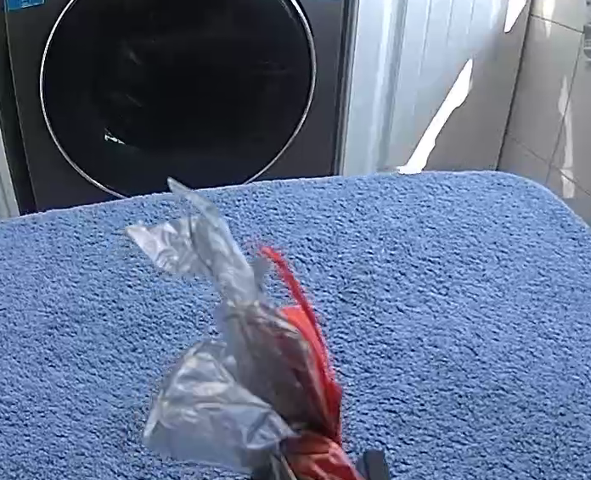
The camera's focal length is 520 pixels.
Give me the depth of the grey front-loading washing machine at <177, 47>.
1. 72 inches
2. 33 inches
Answer:
2.
Less than 20 inches from the camera: is that where the blue towel at <542, 394> is?
1. No
2. Yes
Answer:
2.
i need the depth for the point at <360, 366>
1. 3 inches
2. 6 inches
3. 1 inch
4. 11 inches
Answer:
4.
Based on this photo, what's the distance between the grey front-loading washing machine at <177, 47> and the blue towel at <542, 394>?
1. 101 inches
2. 181 inches
3. 56 inches
4. 31 inches
Answer:
4.
The point at <47, 343> is how far from the camera?
1. 6 inches
2. 11 inches
3. 19 inches
Answer:
2.
